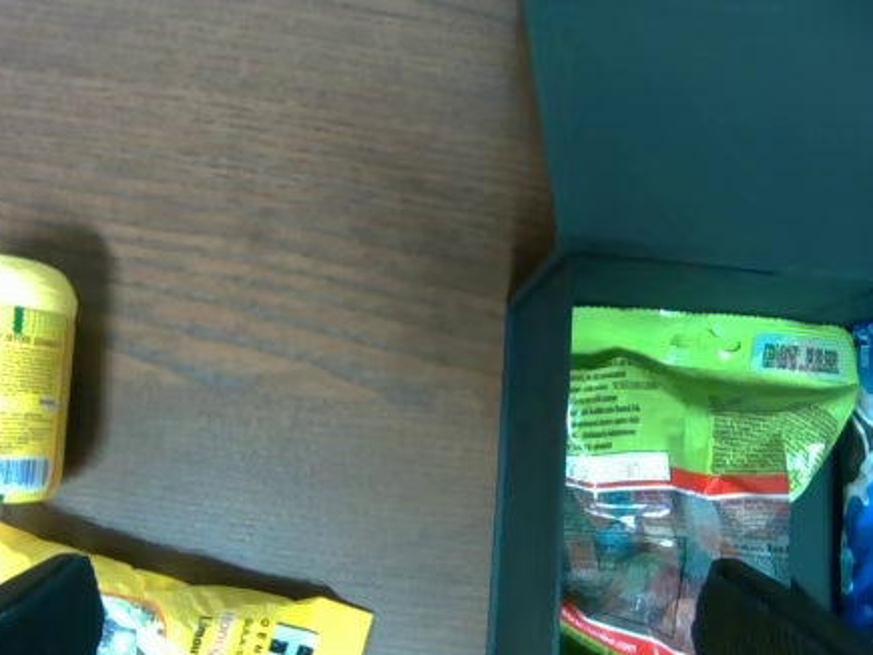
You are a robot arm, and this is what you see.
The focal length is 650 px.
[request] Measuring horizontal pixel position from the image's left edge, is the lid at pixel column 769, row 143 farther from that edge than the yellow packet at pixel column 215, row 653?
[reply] Yes
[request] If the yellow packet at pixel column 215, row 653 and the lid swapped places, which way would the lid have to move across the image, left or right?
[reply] Left
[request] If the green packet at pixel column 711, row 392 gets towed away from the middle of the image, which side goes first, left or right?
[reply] Right
